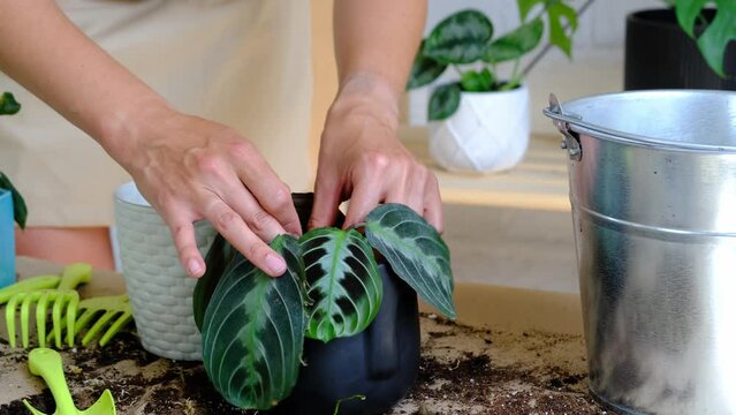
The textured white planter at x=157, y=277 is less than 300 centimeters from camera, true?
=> yes
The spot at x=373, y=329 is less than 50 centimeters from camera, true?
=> no
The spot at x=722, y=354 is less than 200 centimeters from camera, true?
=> yes
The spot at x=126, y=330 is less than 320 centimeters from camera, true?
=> yes
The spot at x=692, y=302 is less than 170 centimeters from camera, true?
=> yes
